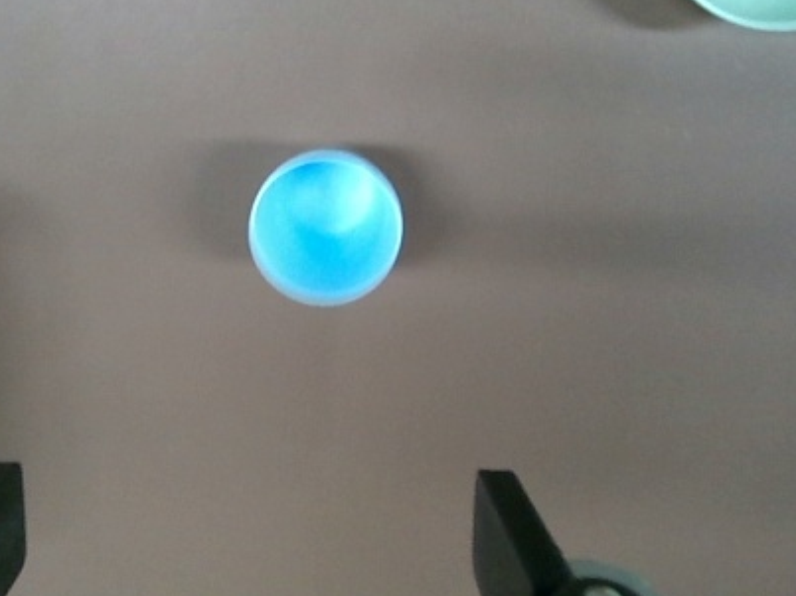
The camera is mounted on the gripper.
1. Would the blue cup near column 324, row 222 go between two walls 6.7 cm apart? (yes/no)
no
